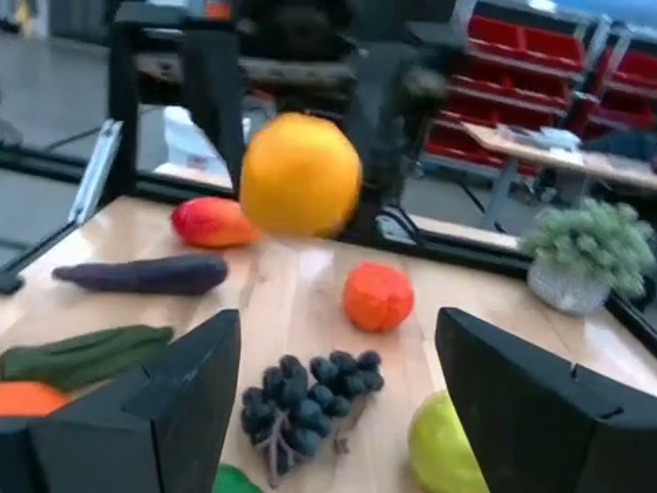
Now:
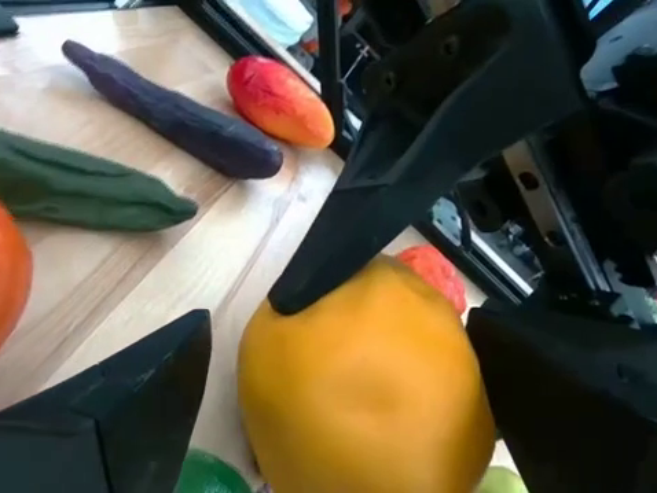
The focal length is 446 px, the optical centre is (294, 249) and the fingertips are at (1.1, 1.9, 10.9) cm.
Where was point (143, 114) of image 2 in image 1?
[121, 286]
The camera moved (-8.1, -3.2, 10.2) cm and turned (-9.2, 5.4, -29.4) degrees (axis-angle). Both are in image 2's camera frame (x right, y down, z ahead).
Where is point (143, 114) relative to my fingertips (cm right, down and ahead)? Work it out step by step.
Match in image 1: (121, 286)
Lens distortion: small
With the camera's turn undone = (121, 286) rotated by (9.2, -5.4, 29.4) degrees = (92, 111)
Shift in x = 92 - 143 = -51 px
Pixels from centre = 92 - 294 = -202 px
Depth = (focal length × move right - pixels from centre × move ahead) / shift = (446 × (-8.1) - (-202) × 10.2) / (-51) = (-3612.6 - (-2060.4)) / (-51) = -1552.2 / (-51) = 30.4 cm
Right of the camera = (x - centre x) × depth / focal length = (143 - 294) × 30.4 / 446 = -10.3 cm
Down from the camera = (y - centre y) × depth / focal length = (114 - 249) × 30.4 / 446 = -9.2 cm
From the fingertips = (right, down, depth) - fingertips = (-10.3, -9.2, 30.4) - (1.1, 1.9, 10.9) = (-11.4, -11.1, 19.5) cm
Between the fingers? no
